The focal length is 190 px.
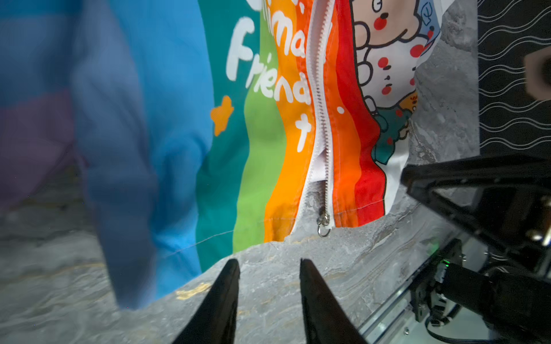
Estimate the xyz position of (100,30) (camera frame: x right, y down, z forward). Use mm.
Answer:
(-74, -53, 83)

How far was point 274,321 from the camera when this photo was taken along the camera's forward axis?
203 mm

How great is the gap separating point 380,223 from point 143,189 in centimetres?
30.5

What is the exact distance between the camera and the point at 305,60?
19.4 centimetres

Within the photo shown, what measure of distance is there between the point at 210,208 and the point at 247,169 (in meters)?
0.039

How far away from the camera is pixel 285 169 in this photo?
0.559 ft

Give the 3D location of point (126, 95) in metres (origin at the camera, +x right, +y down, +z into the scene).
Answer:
(-0.071, -0.030, 0.094)

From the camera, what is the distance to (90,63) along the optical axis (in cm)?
8.7

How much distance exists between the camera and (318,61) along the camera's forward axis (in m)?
0.194

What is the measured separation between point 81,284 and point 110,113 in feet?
0.369

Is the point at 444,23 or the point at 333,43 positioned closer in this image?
the point at 333,43

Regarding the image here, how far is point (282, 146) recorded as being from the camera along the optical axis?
0.526 ft

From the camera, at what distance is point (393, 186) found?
242 mm

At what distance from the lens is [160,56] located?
0.305ft

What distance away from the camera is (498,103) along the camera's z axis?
475mm

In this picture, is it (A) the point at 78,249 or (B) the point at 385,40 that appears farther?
(B) the point at 385,40

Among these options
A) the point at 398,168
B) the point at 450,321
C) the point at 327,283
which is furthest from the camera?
the point at 450,321

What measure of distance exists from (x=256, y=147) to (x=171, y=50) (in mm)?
76

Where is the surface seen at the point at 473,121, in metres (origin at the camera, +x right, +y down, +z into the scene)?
(0.478, -0.087, 0.453)

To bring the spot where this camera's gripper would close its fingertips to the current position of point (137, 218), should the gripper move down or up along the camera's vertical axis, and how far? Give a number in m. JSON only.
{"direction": "up", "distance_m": 0.020}

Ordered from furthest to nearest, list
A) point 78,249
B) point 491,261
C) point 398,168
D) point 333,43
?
point 491,261 → point 398,168 → point 333,43 → point 78,249

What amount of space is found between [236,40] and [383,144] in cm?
21.0

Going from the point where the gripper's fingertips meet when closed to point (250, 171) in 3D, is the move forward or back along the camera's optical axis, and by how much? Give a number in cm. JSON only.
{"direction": "forward", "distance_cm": 5.6}

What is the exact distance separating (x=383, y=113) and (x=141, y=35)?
24.5cm

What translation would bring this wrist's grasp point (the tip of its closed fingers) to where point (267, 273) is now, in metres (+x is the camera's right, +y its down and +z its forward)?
(-0.004, 0.056, 0.103)

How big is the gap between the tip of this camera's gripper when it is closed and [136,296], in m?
0.073

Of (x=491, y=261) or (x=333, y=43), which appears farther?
(x=491, y=261)
